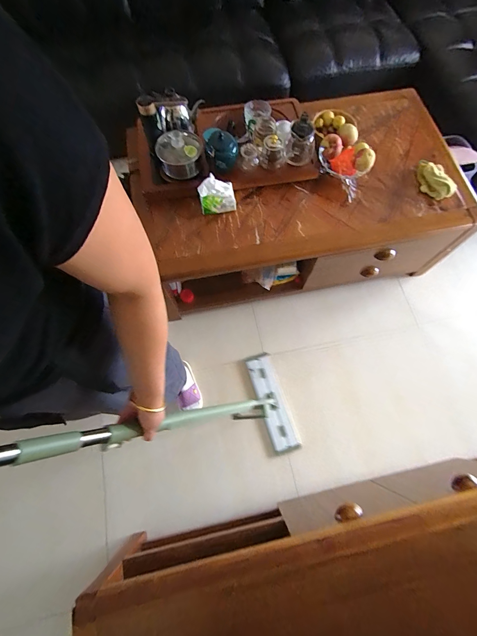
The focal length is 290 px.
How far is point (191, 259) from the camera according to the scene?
1057 millimetres

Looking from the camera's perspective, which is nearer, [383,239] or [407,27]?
[383,239]

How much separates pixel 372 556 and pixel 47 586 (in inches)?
50.35

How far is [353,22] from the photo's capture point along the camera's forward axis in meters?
1.677

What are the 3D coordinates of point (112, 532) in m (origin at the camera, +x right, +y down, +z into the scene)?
(-0.508, 0.864, 1.151)

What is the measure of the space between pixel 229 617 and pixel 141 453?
740mm

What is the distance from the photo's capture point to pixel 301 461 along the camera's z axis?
48.46 inches

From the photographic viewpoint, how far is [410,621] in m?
0.738

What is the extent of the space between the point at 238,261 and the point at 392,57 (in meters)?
1.628

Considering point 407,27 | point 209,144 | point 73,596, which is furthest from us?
point 407,27

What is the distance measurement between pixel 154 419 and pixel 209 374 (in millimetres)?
815

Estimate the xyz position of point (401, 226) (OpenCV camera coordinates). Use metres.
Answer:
(0.641, -0.360, 1.125)

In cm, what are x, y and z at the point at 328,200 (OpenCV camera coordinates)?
(37.2, -48.5, 118.4)

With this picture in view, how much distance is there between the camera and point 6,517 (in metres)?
1.355

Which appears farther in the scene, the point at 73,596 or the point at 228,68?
the point at 228,68

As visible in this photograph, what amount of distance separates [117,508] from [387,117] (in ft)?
6.929

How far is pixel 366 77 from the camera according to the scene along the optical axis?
1.625 meters

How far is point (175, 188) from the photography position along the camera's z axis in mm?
1156

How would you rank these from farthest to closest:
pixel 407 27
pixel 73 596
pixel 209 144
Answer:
pixel 407 27, pixel 73 596, pixel 209 144

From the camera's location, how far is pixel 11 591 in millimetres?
1157

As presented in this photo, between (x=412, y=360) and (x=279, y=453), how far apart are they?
80.8 centimetres

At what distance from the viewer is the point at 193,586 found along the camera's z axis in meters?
0.772
